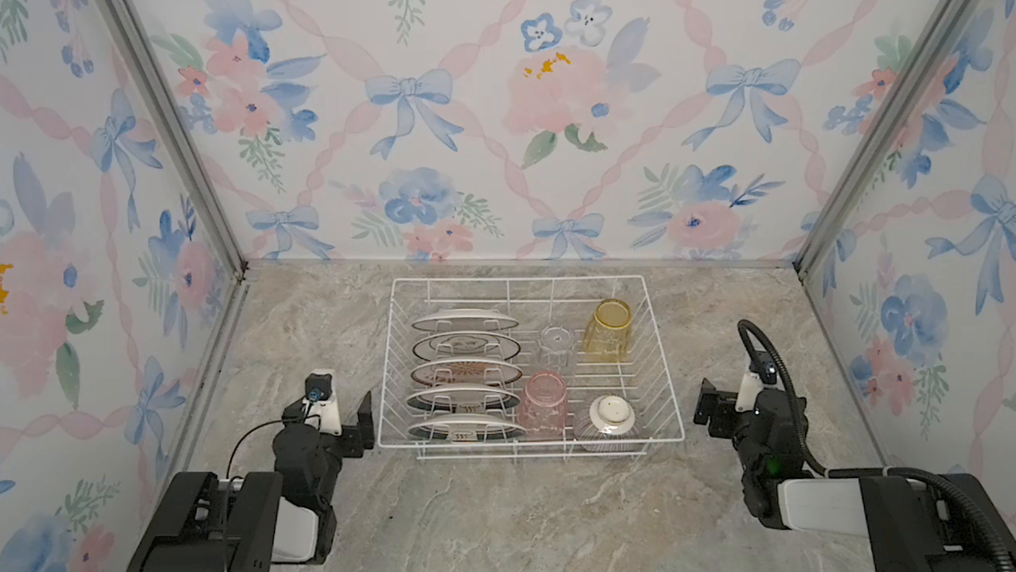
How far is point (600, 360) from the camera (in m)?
1.058
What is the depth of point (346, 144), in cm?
105.5
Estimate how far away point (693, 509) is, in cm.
90.9
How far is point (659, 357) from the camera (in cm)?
94.8
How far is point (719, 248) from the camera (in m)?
1.248
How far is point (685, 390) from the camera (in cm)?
103.9
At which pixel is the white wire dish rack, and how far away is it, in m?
(541, 368), 0.991 m
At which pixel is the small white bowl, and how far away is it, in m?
(611, 415), 0.922 m
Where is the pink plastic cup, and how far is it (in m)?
(543, 408), 0.900 m
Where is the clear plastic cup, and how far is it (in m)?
(555, 342), 0.966 m
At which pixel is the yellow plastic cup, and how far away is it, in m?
(606, 339), 1.005 m
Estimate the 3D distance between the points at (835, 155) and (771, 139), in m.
0.127
